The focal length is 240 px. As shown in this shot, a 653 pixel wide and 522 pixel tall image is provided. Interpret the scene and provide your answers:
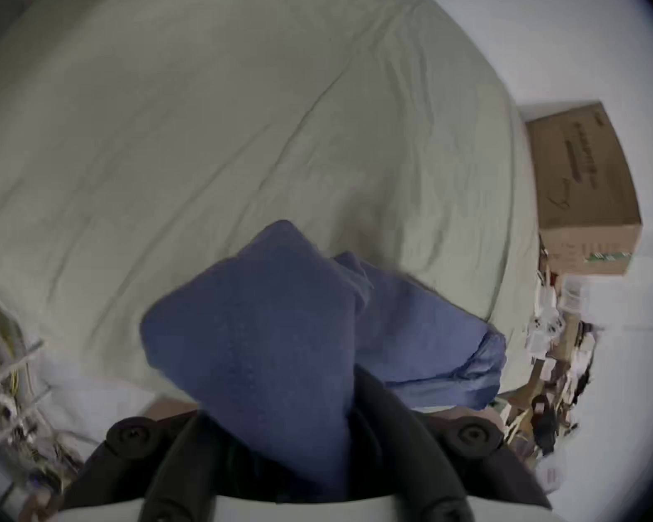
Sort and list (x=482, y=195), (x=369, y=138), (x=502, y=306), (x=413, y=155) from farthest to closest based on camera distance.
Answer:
(x=502, y=306), (x=482, y=195), (x=413, y=155), (x=369, y=138)

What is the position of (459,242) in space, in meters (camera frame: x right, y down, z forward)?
(0.203, -0.025, 0.326)

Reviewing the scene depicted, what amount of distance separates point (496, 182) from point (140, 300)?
62.3cm

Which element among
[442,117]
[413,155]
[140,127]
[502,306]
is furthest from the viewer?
[502,306]

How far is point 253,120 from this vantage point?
174mm

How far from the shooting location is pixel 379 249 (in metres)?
0.244

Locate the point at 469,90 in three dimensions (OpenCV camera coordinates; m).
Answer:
(0.350, -0.386, 0.392)

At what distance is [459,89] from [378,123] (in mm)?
322

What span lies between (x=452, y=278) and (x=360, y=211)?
0.191 m

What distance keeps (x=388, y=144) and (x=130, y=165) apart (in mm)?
264

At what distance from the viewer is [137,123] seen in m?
0.129

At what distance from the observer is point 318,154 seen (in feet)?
0.676

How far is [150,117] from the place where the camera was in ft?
0.437

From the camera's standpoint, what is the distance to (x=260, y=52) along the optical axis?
16.9 centimetres

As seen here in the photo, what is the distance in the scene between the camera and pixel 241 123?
169mm

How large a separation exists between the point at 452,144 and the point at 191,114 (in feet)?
1.222

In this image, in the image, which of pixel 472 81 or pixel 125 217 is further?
pixel 472 81

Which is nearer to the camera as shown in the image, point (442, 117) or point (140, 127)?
point (140, 127)

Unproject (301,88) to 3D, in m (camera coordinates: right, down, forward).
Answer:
(-0.022, -0.172, 0.194)

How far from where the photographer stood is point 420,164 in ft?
0.911

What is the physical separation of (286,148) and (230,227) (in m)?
0.086

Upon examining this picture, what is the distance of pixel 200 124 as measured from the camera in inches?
6.02

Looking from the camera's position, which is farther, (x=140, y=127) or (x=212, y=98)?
(x=212, y=98)
